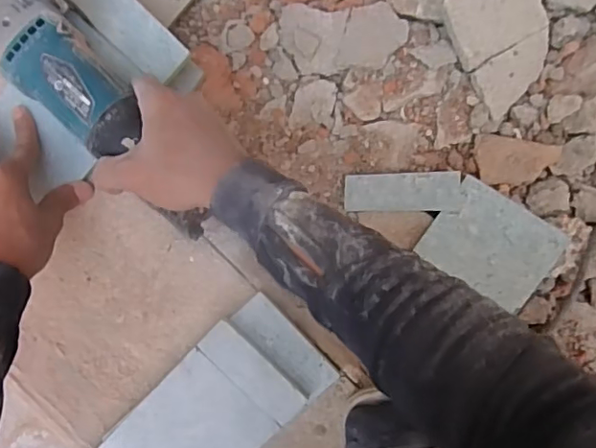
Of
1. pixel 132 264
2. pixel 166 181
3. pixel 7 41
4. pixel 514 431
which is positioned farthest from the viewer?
pixel 132 264

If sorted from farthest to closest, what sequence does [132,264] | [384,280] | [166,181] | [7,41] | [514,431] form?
[132,264] → [7,41] → [166,181] → [384,280] → [514,431]

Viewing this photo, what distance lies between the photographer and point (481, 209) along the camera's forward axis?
19.27 inches

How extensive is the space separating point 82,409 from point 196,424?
11.4cm

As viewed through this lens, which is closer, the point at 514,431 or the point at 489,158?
the point at 514,431

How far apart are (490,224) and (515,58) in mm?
143

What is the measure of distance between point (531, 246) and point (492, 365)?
231 millimetres

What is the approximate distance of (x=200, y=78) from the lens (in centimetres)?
50.4

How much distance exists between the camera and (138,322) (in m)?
0.484

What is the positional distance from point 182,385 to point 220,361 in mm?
41

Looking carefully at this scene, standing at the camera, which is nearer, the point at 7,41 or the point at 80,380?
the point at 7,41

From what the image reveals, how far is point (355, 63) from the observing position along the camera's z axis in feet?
1.644

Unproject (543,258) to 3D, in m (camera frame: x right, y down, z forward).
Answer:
(0.204, 0.030, 0.471)

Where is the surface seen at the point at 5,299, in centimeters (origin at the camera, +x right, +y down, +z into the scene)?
(-19.5, 5.1, 35.2)

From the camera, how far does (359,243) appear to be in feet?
1.049

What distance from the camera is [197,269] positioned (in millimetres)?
480

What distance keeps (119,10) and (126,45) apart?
28 millimetres

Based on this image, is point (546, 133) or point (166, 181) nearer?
point (166, 181)

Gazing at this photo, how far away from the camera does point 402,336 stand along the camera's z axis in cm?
29.4

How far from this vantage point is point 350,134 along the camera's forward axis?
518mm

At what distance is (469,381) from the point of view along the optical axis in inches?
10.89

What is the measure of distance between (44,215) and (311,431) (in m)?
0.293

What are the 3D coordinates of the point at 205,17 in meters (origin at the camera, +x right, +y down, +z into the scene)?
(-0.088, -0.191, 0.524)
